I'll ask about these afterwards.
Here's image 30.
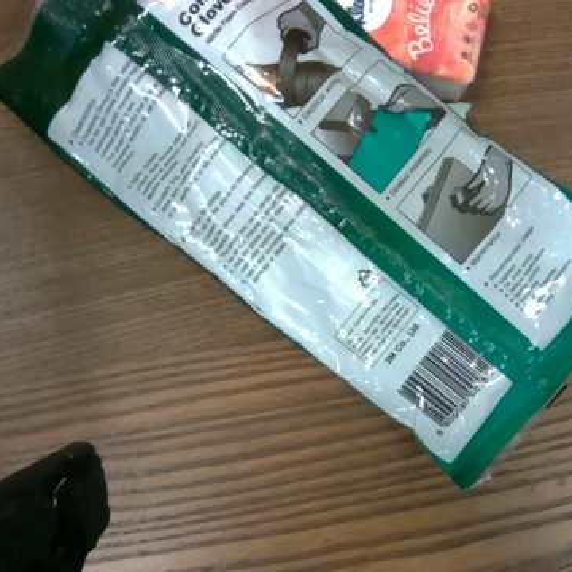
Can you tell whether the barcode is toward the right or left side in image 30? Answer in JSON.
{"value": "right"}
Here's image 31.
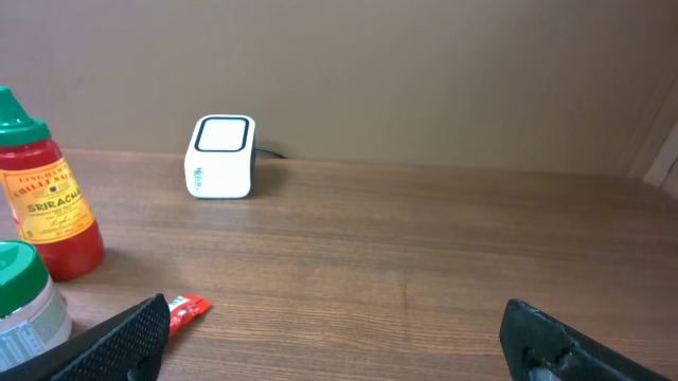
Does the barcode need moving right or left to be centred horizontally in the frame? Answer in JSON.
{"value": "right"}
